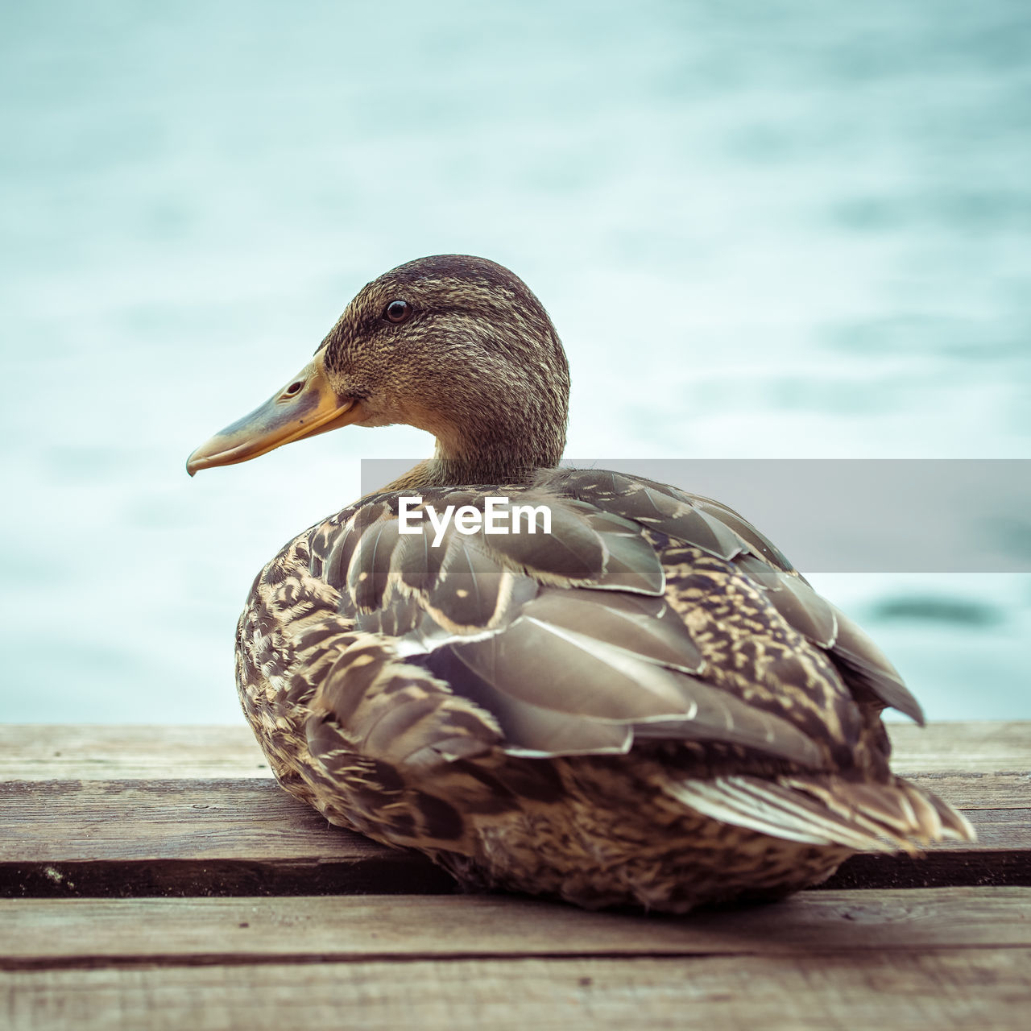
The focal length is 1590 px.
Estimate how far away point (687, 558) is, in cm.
51.7
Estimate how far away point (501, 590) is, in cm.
49.8
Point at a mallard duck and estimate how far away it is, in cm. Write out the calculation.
Pixel: (552, 638)
Opposite edges: (267, 403), (836, 867)
Apparent size = sqrt((836 - 267)**2 + (867 - 403)**2) = 734 px
True size ~ 23.0 cm
Distance from the camera = focal length * true size / apparent size = 1590 * 23.0 / 734 = 49.8 cm
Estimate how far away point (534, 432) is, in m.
0.688
